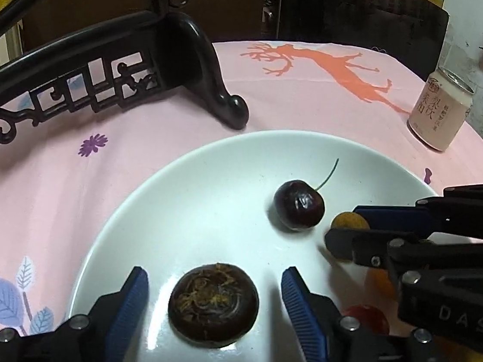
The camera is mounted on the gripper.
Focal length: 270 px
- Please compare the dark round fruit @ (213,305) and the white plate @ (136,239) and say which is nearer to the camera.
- It looks like the dark round fruit is nearer.
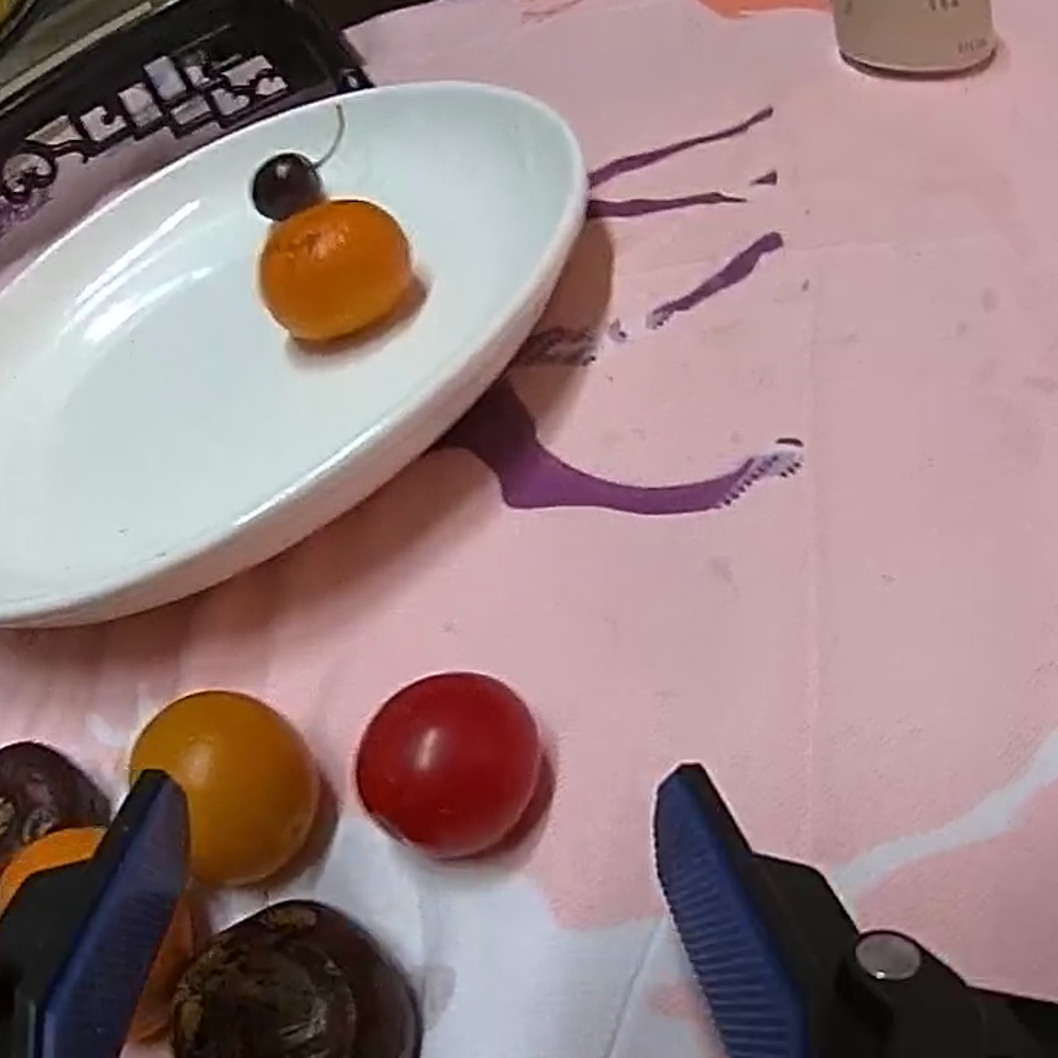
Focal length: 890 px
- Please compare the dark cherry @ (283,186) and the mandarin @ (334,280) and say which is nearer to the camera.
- It looks like the mandarin is nearer.
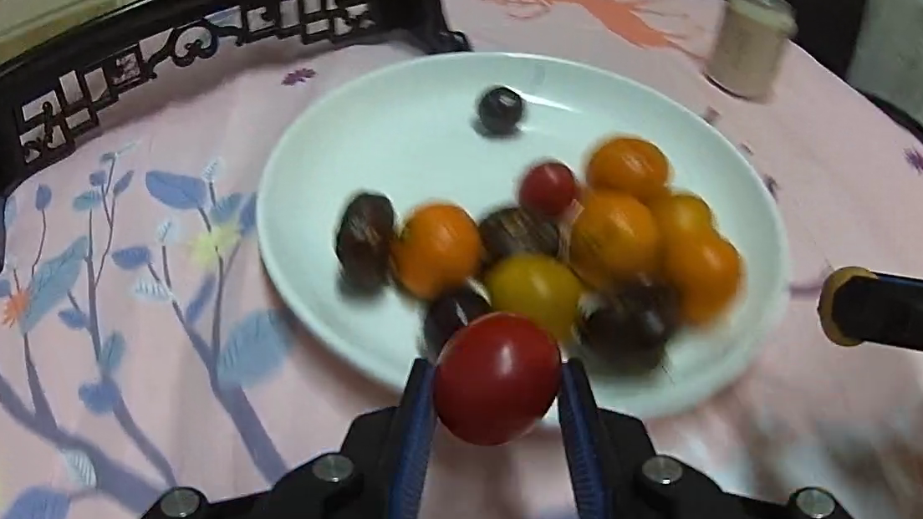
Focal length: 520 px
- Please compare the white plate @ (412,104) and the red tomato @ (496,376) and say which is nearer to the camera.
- It looks like the red tomato is nearer.
